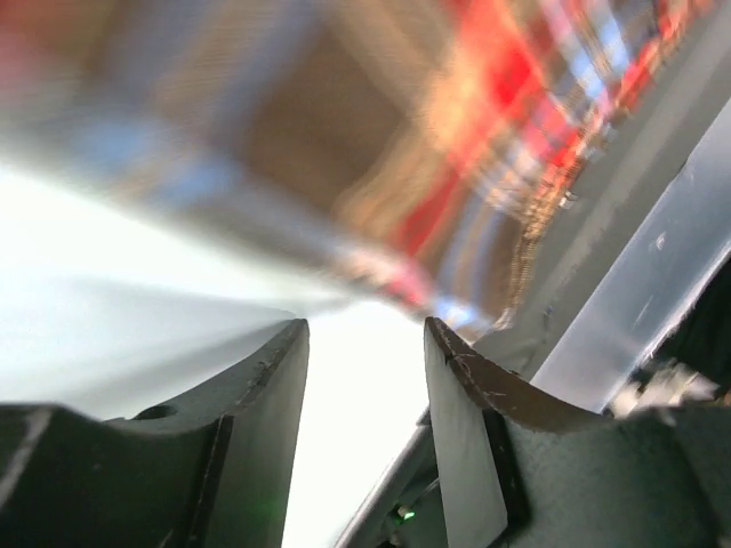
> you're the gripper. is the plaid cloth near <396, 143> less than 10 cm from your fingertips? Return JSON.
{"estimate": true}
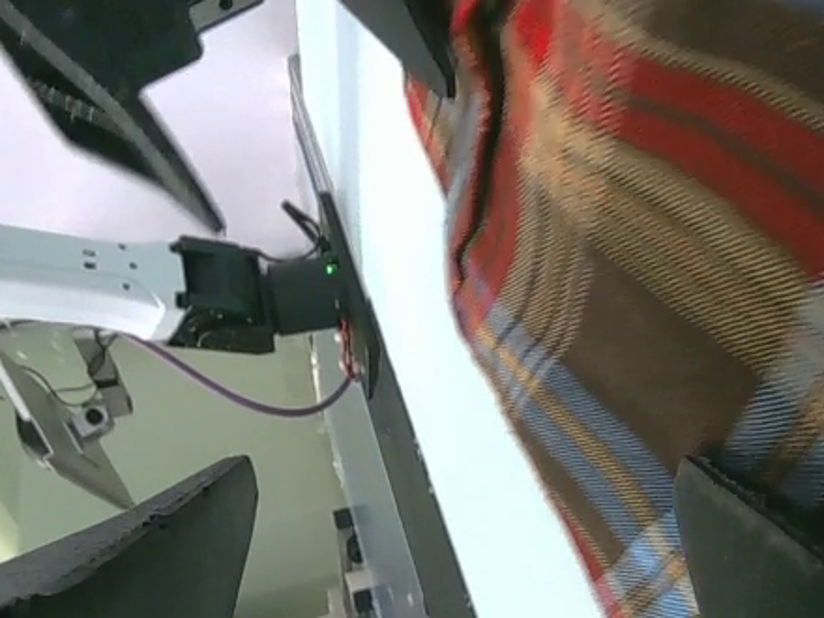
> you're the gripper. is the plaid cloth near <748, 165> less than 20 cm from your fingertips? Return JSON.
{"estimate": true}
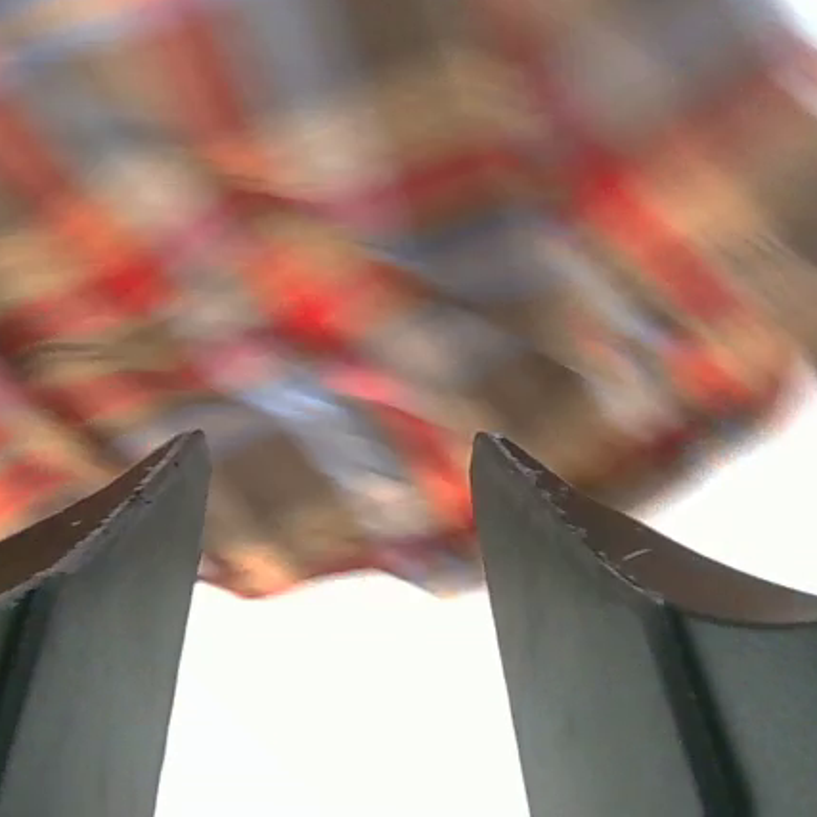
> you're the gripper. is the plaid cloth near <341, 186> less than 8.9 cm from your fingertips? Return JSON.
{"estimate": false}
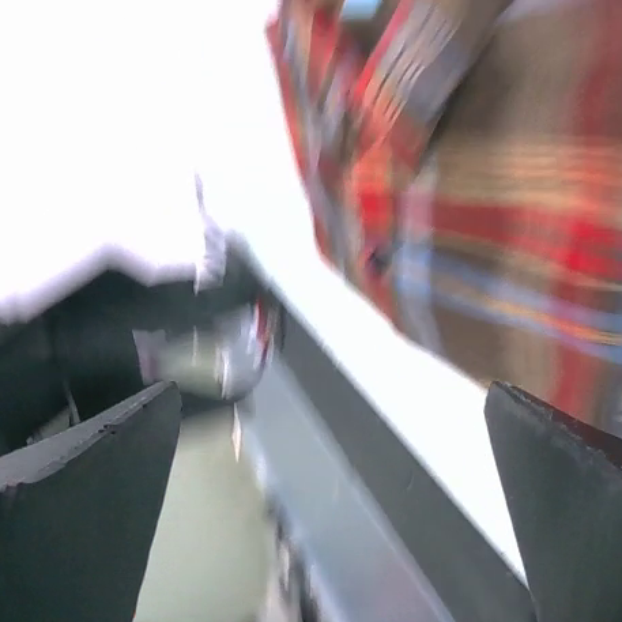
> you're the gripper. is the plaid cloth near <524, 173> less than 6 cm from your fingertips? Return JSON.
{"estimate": false}
